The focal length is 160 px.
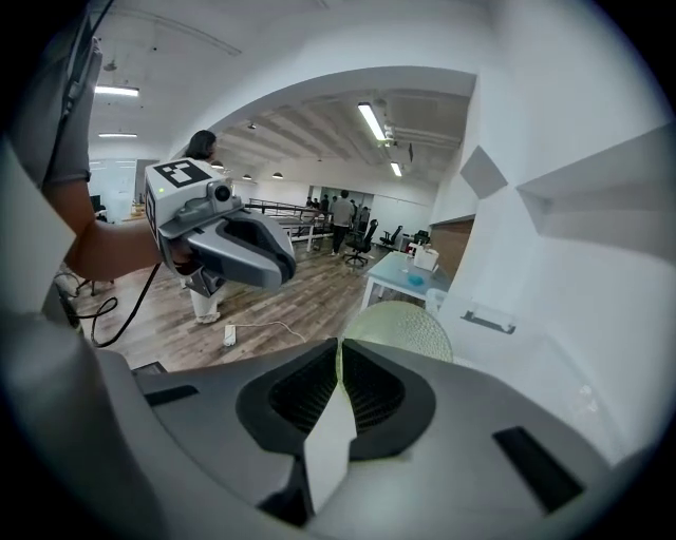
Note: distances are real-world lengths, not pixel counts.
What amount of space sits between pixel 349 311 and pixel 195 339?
176.6 centimetres

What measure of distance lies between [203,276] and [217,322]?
5.706 ft

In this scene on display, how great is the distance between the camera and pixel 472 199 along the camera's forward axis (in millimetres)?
1061

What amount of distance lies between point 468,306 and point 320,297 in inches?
81.52

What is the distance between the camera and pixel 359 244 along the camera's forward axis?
3.96m

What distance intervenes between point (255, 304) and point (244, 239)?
1.97 metres

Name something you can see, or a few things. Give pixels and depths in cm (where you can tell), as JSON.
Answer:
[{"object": "blue-topped desk", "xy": [407, 277], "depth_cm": 137.4}, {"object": "ribbed cup", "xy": [401, 330]}]

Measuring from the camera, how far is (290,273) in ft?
0.45

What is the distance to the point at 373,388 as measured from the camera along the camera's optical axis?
0.252ft

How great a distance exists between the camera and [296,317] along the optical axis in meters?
1.78

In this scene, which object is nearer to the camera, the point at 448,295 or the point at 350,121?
the point at 448,295

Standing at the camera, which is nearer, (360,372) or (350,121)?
(360,372)

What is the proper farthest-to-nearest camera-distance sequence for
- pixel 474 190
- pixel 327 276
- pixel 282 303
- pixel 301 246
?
1. pixel 301 246
2. pixel 327 276
3. pixel 282 303
4. pixel 474 190

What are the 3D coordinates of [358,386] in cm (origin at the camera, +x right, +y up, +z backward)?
(1.3, -7.7, -8.9)

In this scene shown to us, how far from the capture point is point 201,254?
0.12 metres

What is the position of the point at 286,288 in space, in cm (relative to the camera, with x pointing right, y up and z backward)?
(-79.1, -32.2, -235.3)

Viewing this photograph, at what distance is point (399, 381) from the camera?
61 mm

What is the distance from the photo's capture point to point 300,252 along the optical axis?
164.56 inches
